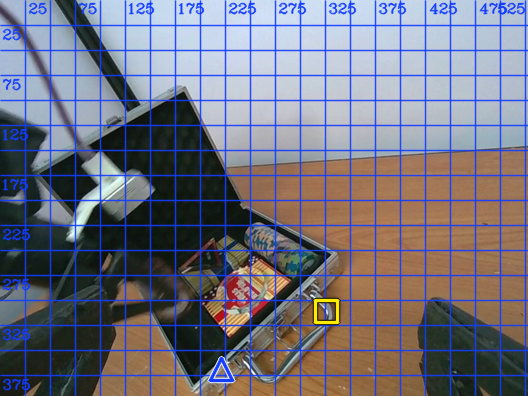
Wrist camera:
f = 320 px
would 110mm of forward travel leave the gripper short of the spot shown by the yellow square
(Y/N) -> Y
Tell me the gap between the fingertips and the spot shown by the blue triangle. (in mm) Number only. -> 257
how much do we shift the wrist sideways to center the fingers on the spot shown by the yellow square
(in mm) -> right 61
